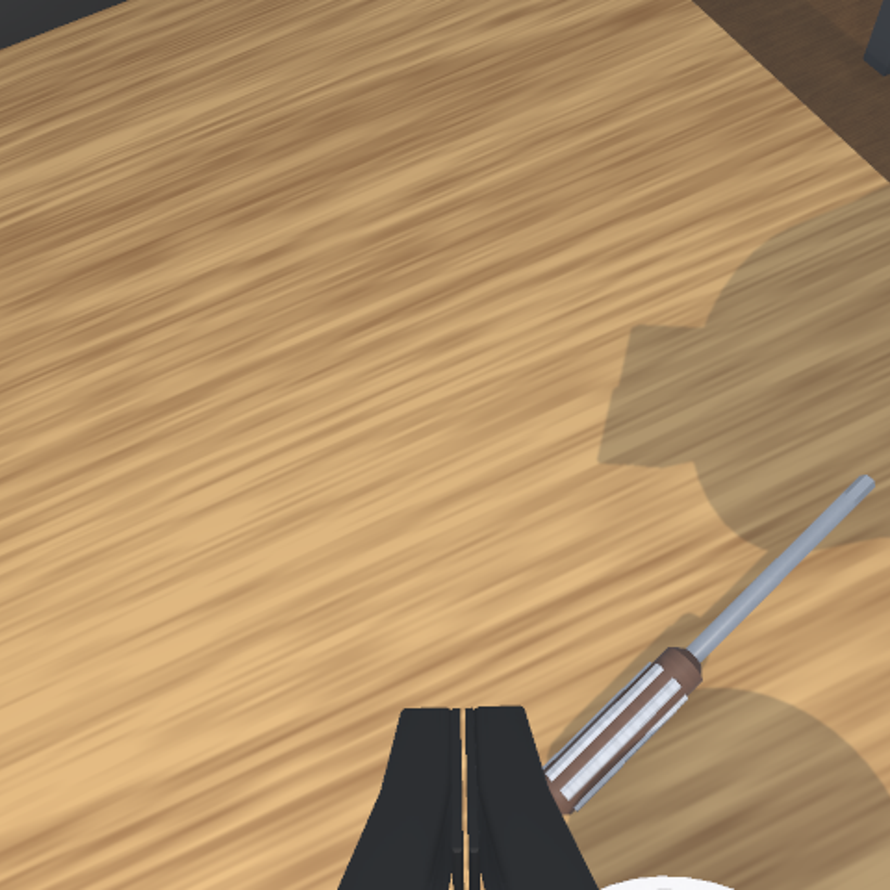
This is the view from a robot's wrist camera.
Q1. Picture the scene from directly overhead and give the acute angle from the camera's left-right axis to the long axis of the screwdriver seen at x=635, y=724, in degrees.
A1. 40

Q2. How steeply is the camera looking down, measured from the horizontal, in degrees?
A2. 60

